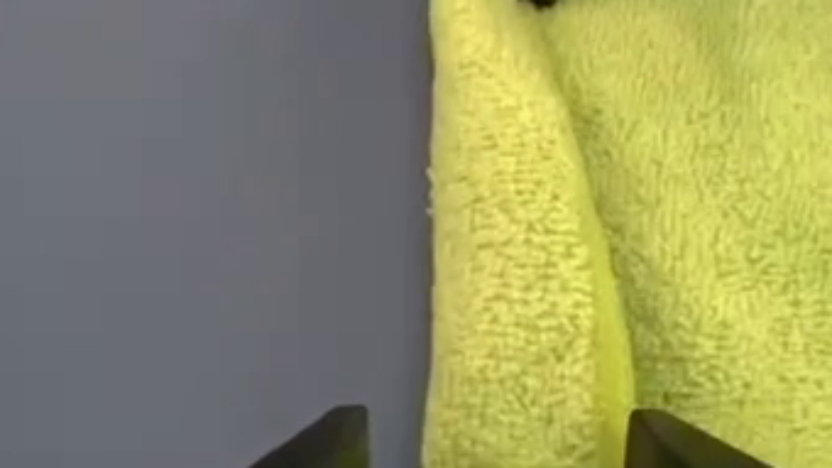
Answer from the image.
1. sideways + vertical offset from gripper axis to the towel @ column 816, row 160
2.7 in right, 1.1 in up
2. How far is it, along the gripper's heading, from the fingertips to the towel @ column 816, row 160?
2.5 in
